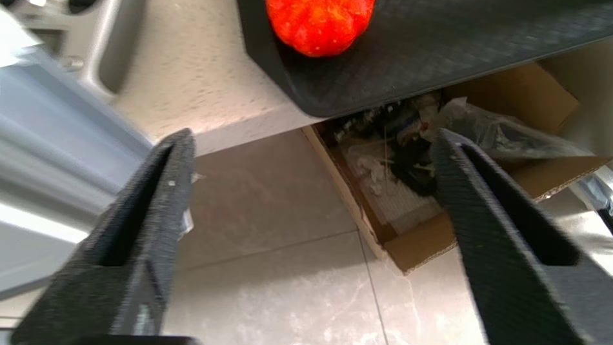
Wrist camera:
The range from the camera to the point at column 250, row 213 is 1.24 meters.
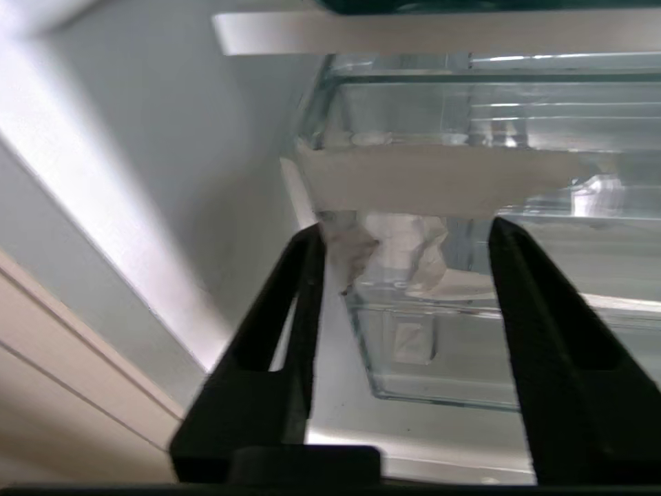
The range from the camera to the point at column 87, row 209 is 0.10 meters.
